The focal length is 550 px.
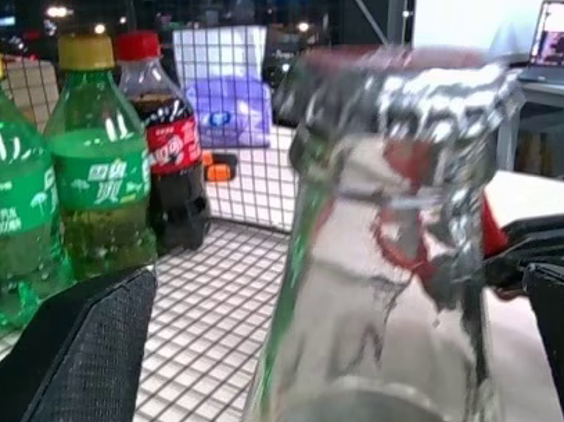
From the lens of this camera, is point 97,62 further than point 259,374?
Yes

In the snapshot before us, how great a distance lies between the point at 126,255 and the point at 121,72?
0.401 ft

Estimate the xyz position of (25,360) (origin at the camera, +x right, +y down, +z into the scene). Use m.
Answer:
(-0.031, 0.018, 0.065)

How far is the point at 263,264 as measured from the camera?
1.305 ft

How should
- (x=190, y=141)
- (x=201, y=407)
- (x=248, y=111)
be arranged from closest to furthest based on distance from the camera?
(x=201, y=407) < (x=190, y=141) < (x=248, y=111)

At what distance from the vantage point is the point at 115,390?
0.079 meters

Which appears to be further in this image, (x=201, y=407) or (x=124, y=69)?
(x=124, y=69)

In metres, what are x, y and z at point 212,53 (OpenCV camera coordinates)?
(-0.083, -0.189, 0.672)

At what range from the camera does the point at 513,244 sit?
0.207m

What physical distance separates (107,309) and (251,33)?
62.8 cm

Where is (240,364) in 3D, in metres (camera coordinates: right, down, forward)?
(-0.022, 0.083, 0.289)

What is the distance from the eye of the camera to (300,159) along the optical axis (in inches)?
3.38

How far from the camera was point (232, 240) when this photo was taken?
1.431ft

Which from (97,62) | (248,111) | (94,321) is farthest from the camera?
(248,111)

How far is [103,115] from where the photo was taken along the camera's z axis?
1.060ft

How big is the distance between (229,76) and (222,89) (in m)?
0.023

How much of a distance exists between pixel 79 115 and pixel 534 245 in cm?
25.0

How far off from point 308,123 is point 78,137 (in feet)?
0.881

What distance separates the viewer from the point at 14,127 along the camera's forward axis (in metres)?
0.288

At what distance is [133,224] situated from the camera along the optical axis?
0.349 meters

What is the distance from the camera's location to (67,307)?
0.246 feet

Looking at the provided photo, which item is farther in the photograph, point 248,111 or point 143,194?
point 248,111

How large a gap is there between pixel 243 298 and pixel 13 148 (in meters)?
0.159
